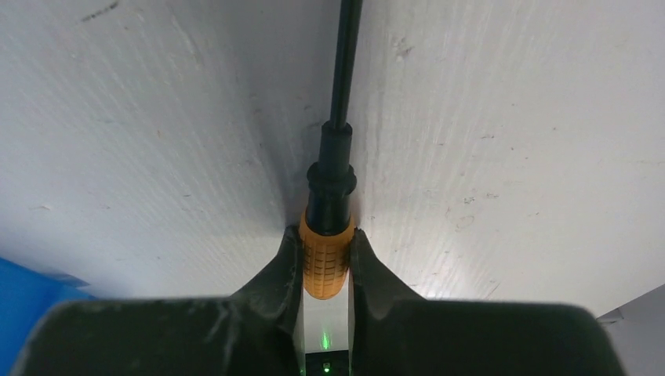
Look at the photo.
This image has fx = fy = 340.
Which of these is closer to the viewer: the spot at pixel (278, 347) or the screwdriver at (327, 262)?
spot at pixel (278, 347)
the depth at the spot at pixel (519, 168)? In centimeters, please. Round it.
13
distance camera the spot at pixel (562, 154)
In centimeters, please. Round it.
12
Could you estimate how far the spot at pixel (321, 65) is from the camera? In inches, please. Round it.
3
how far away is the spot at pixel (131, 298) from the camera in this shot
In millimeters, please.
190
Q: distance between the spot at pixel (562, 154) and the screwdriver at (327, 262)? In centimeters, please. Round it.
10
